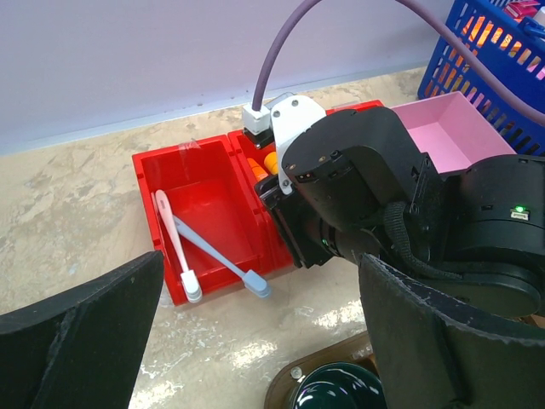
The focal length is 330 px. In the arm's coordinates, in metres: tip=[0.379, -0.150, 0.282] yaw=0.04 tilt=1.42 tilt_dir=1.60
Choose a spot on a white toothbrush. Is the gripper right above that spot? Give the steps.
White toothbrush: pixel (190, 281)
Going straight down, the gripper lands at: (248, 358)
Offset right in the picture ~ -0.064 m
Offset up in the picture ~ 0.063 m
Picture right, in the arm's axes = (cos(yaw), sin(yaw)) = (cos(0.04), sin(0.04)) = (0.999, 0.040)
Picture up, in the arm's axes = (-sin(yaw), cos(yaw)) = (-0.040, 0.999)
Move = offset right * picture right + offset up * picture up = -0.064 * (0.999, 0.040) + 0.063 * (-0.040, 0.999) = (-0.066, 0.060) m
Goal = tip + move = (0.379, -0.150) + (-0.066, 0.060) = (0.313, -0.090) m
Distance to move = sqrt((-0.066)**2 + 0.060**2) = 0.089 m
Lined up (within 0.02 m)? 0.089 >= 0.02, so no
